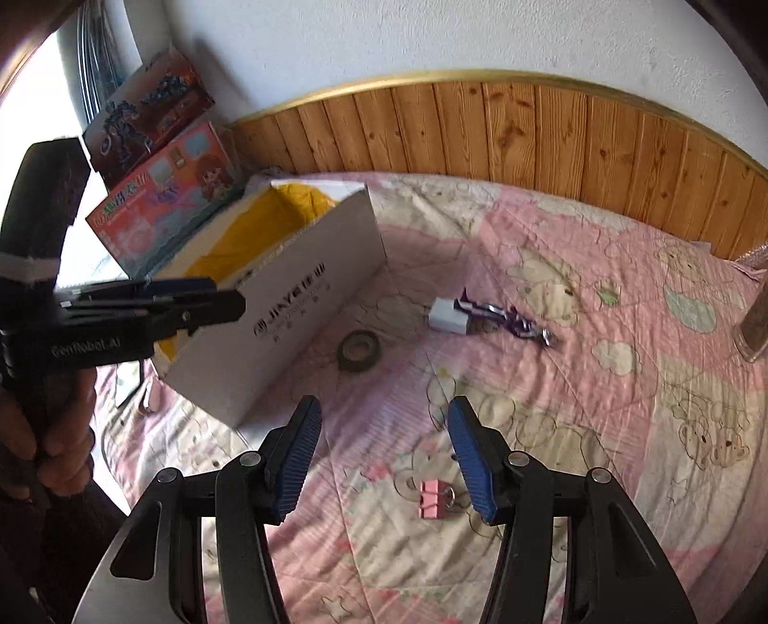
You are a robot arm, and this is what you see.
So between the tape roll located at (358, 352) and the pink binder clip located at (438, 497), which one is the smaller item in reality?
Answer: The pink binder clip.
Which way does the tape roll located at (358, 352) have to go in the picture to reach the pink binder clip located at (438, 497)? Up or down?
Answer: Down.
Is the pink binder clip located at (438, 497) supposed to come closer to the camera or go farther from the camera to get to the tape roll located at (358, 352)?
Answer: Farther.
